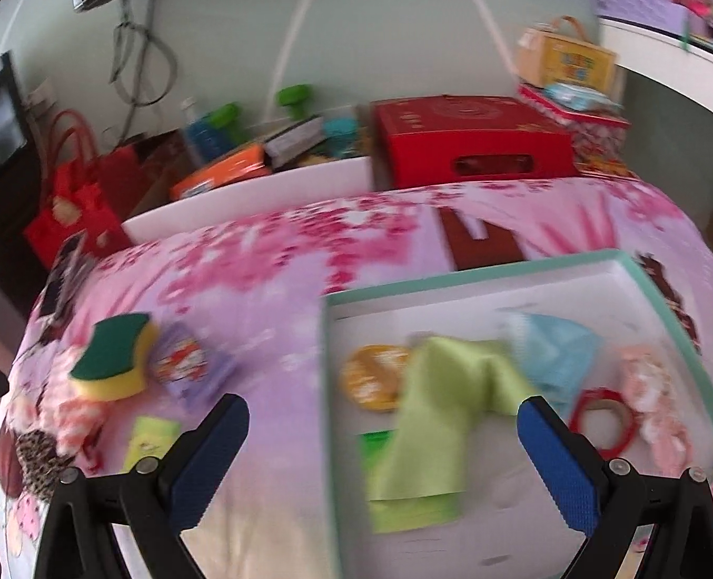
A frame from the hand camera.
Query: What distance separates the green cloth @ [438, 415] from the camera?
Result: 15.9 centimeters or so.
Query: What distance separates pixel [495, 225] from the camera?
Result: 32.6 centimeters or so.
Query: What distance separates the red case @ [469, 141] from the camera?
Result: 43.7 centimeters or so.
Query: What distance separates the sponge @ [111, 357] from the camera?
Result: 21.3 centimeters or so.
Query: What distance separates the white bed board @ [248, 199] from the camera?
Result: 42.7 centimeters or so.
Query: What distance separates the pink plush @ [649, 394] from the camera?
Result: 13.8 centimeters or so.
